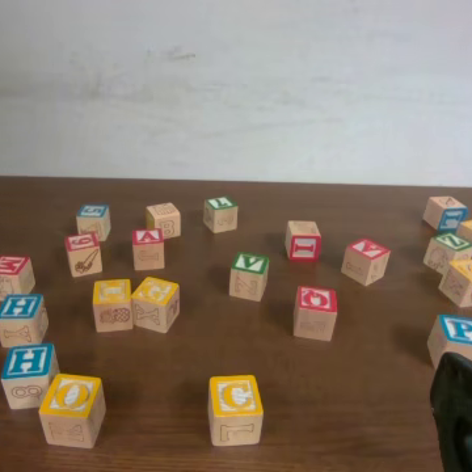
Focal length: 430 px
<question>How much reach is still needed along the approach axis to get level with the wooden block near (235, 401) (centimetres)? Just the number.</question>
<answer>11.9</answer>
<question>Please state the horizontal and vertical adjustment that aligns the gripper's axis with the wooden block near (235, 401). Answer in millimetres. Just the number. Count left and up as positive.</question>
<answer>-25, -133</answer>
